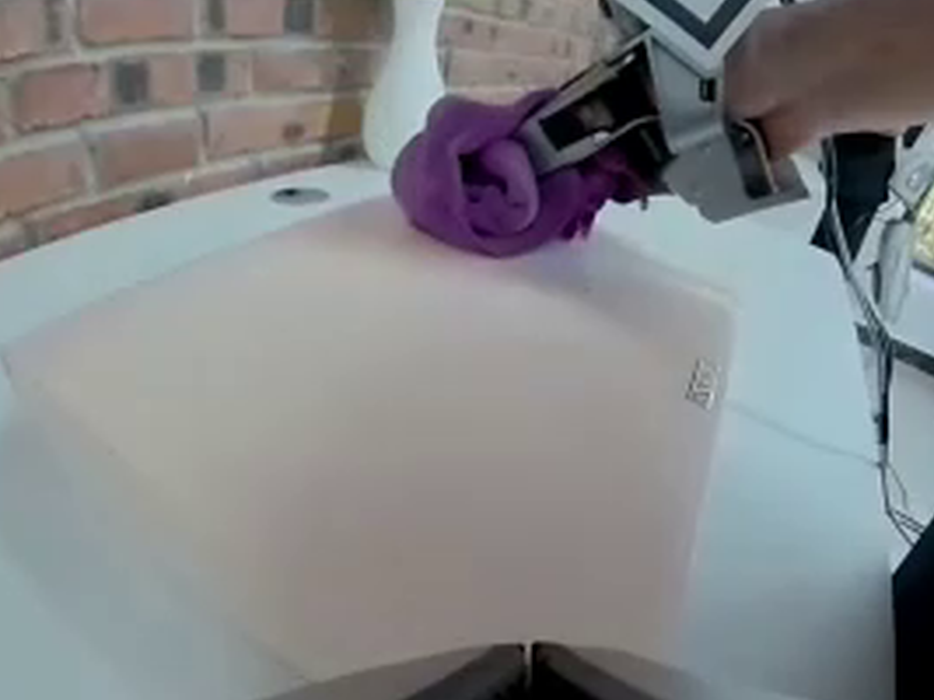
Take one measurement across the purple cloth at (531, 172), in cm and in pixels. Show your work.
Physical size: about 13.2 cm
Edge pixels: (392, 183), (622, 166)
Apparent size = sqrt((622 - 392)^2 + (183 - 166)^2) = 231 px
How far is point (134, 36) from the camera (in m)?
0.334
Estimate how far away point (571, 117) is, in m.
0.248
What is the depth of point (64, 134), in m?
0.321
